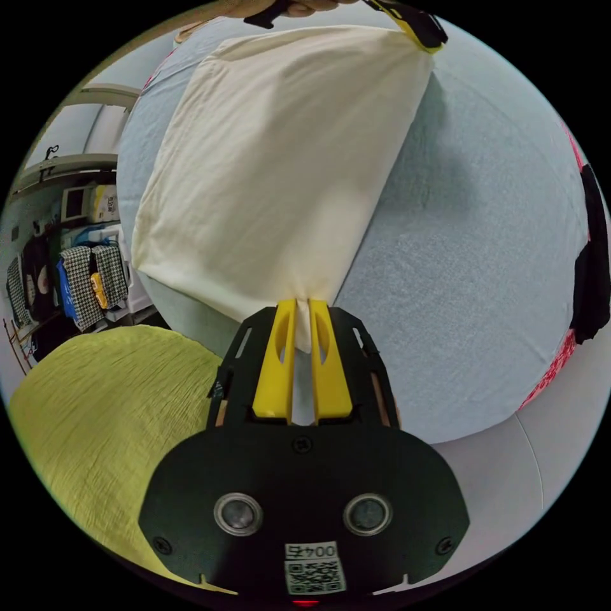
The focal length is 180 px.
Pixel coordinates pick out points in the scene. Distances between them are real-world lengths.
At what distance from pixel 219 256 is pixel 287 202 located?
0.130 metres

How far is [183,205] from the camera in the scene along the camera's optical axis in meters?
0.211

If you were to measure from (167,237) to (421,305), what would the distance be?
439 mm

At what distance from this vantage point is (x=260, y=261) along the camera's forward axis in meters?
0.241

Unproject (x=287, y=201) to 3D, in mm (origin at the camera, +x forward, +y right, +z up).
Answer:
(200, -27, 139)

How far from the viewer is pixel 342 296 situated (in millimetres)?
255

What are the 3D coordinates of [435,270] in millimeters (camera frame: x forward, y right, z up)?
(215, 183, 59)

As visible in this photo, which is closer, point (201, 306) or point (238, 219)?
point (238, 219)

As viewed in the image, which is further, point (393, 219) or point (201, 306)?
point (201, 306)

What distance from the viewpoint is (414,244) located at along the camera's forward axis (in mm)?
208

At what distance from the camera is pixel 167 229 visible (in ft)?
0.765

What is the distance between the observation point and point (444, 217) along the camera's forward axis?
0.183 m

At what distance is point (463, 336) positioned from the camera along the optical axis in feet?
0.793

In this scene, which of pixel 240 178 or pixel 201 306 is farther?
pixel 201 306

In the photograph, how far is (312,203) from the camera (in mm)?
197

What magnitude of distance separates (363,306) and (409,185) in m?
0.184

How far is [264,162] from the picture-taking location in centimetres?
18.0

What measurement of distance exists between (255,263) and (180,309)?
226mm

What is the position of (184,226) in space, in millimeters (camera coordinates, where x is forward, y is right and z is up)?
(228, -200, 137)

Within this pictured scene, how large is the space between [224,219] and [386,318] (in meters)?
0.282

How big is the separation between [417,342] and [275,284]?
249 millimetres
